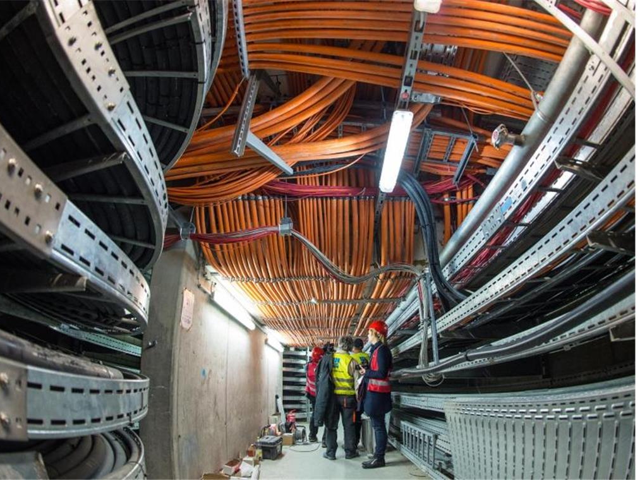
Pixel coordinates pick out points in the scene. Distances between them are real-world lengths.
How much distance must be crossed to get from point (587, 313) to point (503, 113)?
1.28m

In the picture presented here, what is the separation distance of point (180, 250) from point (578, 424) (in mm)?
2648

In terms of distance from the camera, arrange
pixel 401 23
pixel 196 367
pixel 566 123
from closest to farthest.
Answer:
pixel 566 123 → pixel 401 23 → pixel 196 367

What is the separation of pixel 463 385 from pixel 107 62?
434 centimetres

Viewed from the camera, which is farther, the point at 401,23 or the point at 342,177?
the point at 342,177

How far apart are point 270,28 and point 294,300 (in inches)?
130

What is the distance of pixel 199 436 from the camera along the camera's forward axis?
3.44 m

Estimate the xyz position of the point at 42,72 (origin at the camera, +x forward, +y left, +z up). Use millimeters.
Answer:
(949, 602, 362)

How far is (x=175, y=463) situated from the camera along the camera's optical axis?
2.86 metres

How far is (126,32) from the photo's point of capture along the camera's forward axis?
114 cm

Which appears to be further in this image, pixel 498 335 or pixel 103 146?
pixel 498 335

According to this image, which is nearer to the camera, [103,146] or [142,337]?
[103,146]

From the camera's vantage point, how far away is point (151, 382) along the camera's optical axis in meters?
2.91

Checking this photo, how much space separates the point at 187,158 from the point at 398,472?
2969 millimetres

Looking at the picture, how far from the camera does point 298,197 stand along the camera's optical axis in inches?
126

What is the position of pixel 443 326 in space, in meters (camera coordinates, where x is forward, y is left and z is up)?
(2.84, -0.79, -0.55)

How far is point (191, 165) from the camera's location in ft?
8.37

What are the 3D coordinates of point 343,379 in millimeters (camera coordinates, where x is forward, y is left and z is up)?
(4632, -244, -1461)

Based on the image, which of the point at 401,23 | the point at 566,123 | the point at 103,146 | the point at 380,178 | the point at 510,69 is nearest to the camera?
the point at 103,146

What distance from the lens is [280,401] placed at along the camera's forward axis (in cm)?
959

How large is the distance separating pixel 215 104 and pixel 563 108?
1844mm

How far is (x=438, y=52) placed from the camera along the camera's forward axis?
213cm

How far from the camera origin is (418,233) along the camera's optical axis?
3.75m
